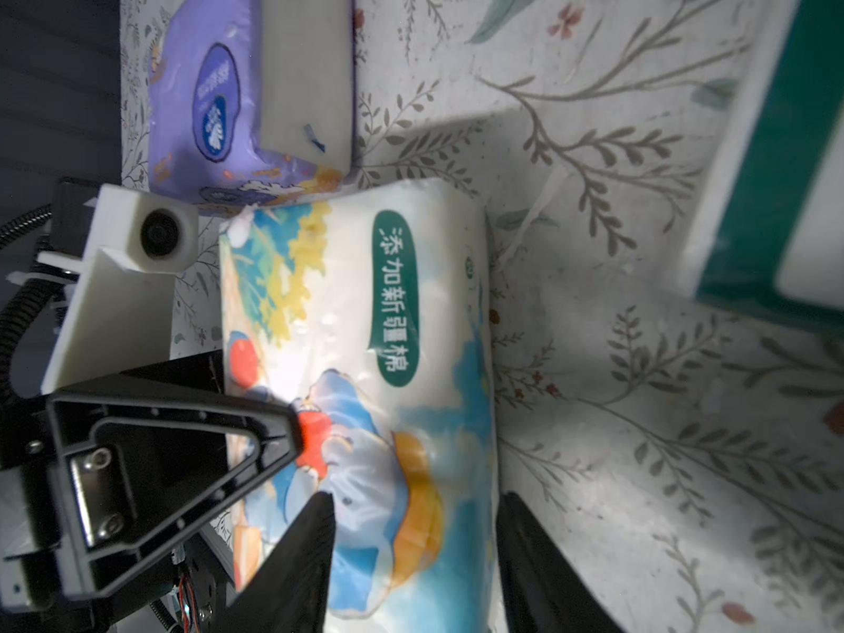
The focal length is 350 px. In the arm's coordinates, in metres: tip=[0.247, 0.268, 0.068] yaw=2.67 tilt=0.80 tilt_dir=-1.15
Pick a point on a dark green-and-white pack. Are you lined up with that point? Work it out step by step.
Dark green-and-white pack: at (805, 164)
Going straight down, the gripper lands at: (445, 496)
Error right in the image ≈ 0.071 m
Error up in the image ≈ 0.071 m
Image right, in the arm's axes = (cos(yaw), sin(yaw)) = (cos(2.67), sin(2.67)) = (-0.891, 0.454)
Image up, in the arm's axes = (-sin(yaw), cos(yaw)) = (-0.454, -0.891)
Move = error right × image right + error up × image up = 0.071 × (-0.891, 0.454) + 0.071 × (-0.454, -0.891) = (-0.095, -0.031) m
Goal = tip + move = (0.247, 0.268) + (-0.095, -0.031) = (0.152, 0.237) m
Length of the move = √((-0.095)² + (-0.031)²) = 0.100 m
Lined up (within 0.02 m)? 0.100 ≥ 0.02, so no
